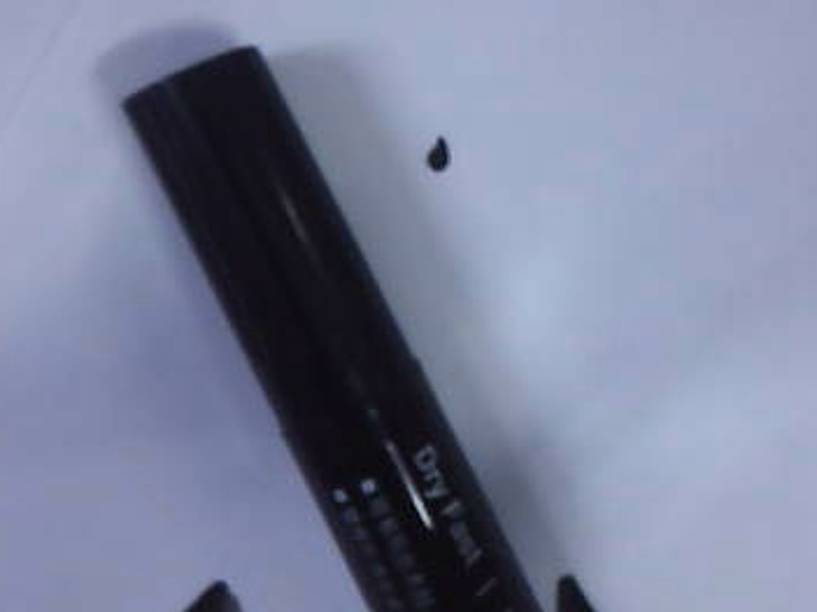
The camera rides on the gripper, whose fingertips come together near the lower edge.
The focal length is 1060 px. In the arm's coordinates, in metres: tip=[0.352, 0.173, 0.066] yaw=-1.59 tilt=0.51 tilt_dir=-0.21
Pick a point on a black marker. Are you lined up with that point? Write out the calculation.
Black marker: at (364, 429)
Spot straight below the gripper: (405, 536)
Gap right in the picture ~ -0.004 m
Gap up in the picture ~ 0.011 m
Picture right, in the arm's axes = (cos(yaw), sin(yaw)) = (cos(-1.59), sin(-1.59)) = (-0.019, -1.000)
Picture up, in the arm's axes = (-sin(yaw), cos(yaw)) = (1.000, -0.019)
Move = gap right * picture right + gap up * picture up = -0.004 * (-0.019, -1.000) + 0.011 * (1.000, -0.019) = (0.011, 0.004) m
Goal = tip + move = (0.352, 0.173) + (0.011, 0.004) = (0.363, 0.177) m
Length of the move = sqrt(0.011**2 + 0.004**2) = 0.012 m
Lined up (within 0.02 m)? 0.012 < 0.02, so yes
